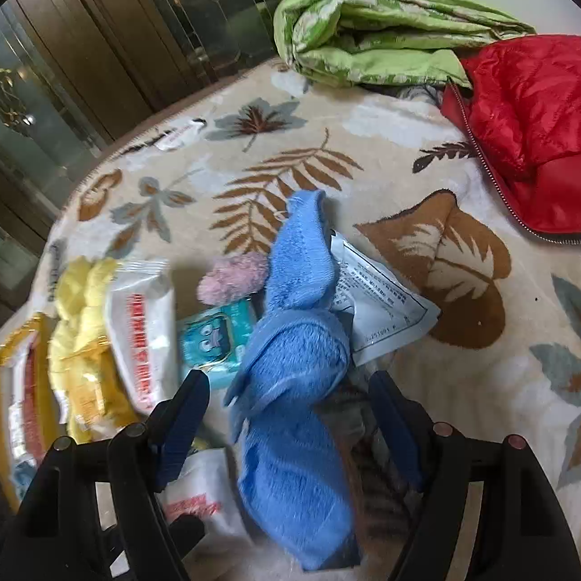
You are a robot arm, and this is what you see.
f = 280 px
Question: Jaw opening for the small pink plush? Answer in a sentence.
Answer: The real-world width of the small pink plush is close to 3.0 centimetres.

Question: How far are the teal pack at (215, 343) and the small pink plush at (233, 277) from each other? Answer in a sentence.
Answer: The small pink plush lies at a distance from the teal pack of about 4.4 centimetres.

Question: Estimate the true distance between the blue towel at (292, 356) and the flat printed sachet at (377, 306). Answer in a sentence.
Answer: The Euclidean distance from the blue towel to the flat printed sachet measures 6.4 centimetres.

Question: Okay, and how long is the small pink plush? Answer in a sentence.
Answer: The estimate for the length of the small pink plush is 5.0 centimetres.

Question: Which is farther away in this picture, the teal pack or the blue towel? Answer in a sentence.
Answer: As for the teal pack and the blue towel, the farther away is the teal pack.

